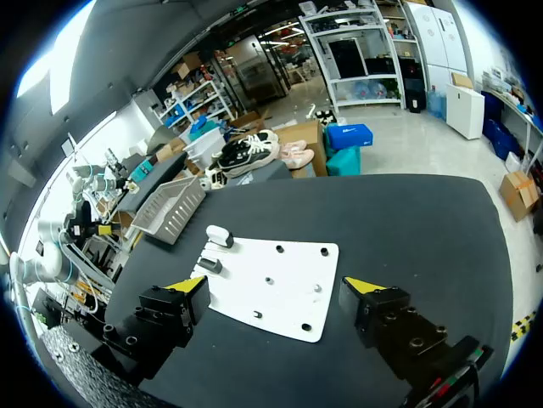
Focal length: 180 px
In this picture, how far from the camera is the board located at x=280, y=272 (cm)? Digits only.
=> 28.7
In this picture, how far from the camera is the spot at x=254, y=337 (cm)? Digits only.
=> 23.0
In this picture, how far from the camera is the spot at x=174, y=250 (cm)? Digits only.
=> 46.4
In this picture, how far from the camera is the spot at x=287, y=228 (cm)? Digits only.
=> 35.4
